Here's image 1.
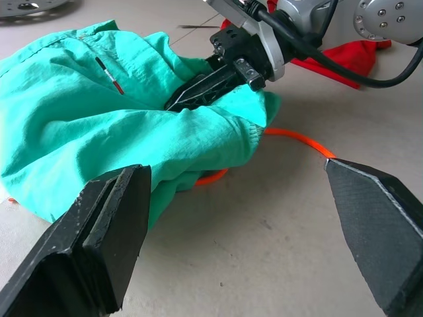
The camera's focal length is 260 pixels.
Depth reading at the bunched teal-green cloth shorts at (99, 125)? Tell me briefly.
Roughly 17.4 centimetres from the viewpoint.
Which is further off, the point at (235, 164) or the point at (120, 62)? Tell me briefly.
The more distant is the point at (120, 62).
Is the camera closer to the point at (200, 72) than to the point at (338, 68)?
Nope.
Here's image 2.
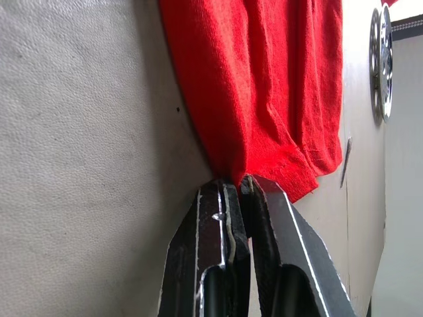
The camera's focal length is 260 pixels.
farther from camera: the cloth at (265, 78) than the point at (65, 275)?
Yep.
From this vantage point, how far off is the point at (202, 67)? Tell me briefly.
The depth is 8.4 centimetres.
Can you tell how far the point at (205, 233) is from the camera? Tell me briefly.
Looks like 6.6 centimetres.
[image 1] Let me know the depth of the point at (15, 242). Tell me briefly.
It's 16.3 centimetres away.
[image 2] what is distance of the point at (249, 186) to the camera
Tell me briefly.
9.0 centimetres, roughly.
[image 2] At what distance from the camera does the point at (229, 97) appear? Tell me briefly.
The point at (229, 97) sits about 8.7 centimetres away.
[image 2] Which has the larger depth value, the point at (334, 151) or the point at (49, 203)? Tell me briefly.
The point at (334, 151), I'd say.
